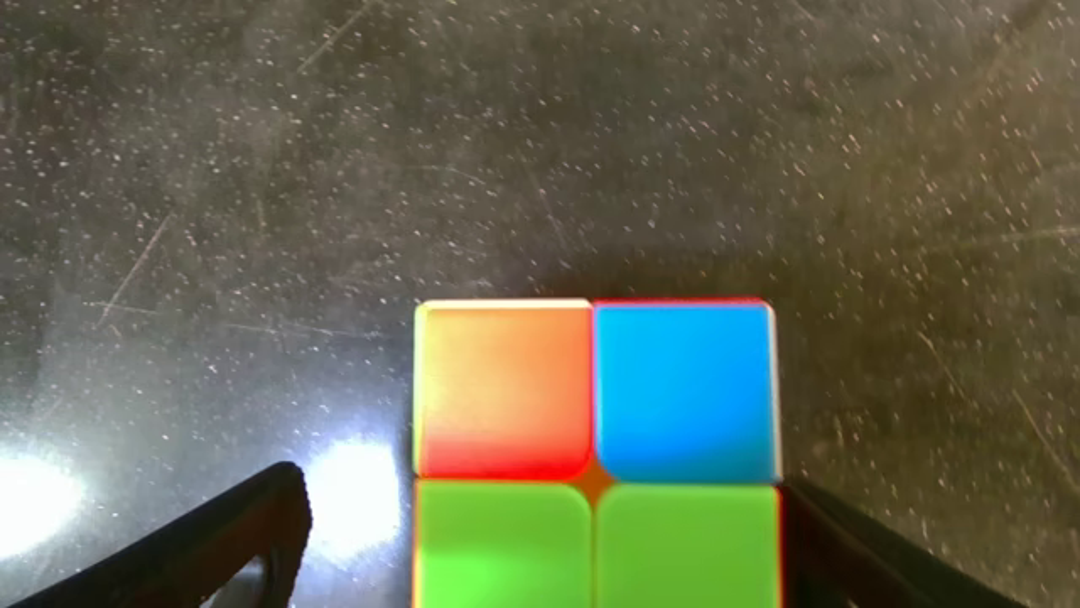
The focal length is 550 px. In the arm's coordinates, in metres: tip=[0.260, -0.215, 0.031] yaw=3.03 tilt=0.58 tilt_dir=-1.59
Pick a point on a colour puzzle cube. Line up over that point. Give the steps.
Colour puzzle cube: pixel (594, 456)
Spot straight below the gripper: (538, 479)
Error right in the picture ≈ 0.009 m
Error up in the picture ≈ 0.009 m
Picture right, in the arm's axes = (cos(yaw), sin(yaw)) = (cos(3.03), sin(3.03)) = (-0.994, 0.111)
Picture up, in the arm's axes = (-sin(yaw), cos(yaw)) = (-0.111, -0.994)
Move = error right · picture right + error up · picture up = 0.009 · (-0.994, 0.111) + 0.009 · (-0.111, -0.994) = (-0.010, -0.008) m
Target = tip + move = (0.260, -0.215) + (-0.010, -0.008) = (0.250, -0.223) m
Length of the move = √((-0.010)² + (-0.008)²) = 0.013 m
Already lined up (within 0.02 m)? 0.013 < 0.02, so yes
